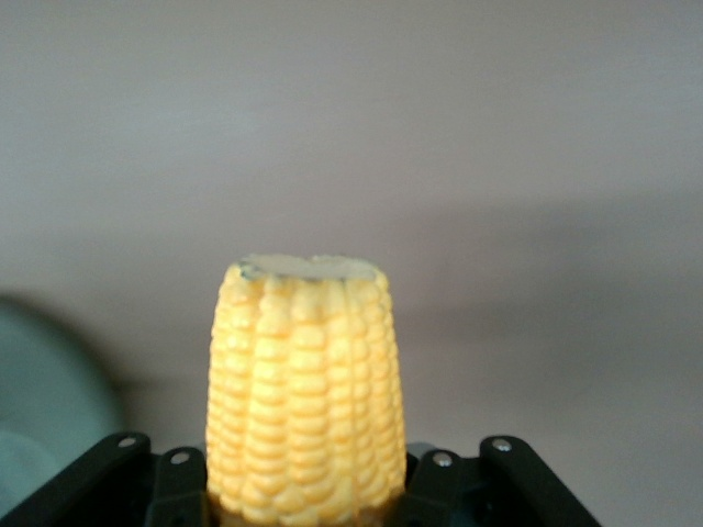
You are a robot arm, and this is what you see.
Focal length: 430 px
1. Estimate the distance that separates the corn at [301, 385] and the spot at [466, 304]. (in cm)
25.1 centimetres
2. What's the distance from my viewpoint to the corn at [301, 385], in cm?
9.7 centimetres
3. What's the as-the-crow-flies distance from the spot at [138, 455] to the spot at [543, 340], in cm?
29.8 centimetres
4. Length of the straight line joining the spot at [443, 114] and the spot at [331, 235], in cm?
11.8 centimetres
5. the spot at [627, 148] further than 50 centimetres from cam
No
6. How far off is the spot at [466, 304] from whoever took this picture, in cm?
32.8 centimetres
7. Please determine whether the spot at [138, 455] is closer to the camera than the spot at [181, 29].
Yes
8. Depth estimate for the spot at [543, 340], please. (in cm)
33.0 centimetres
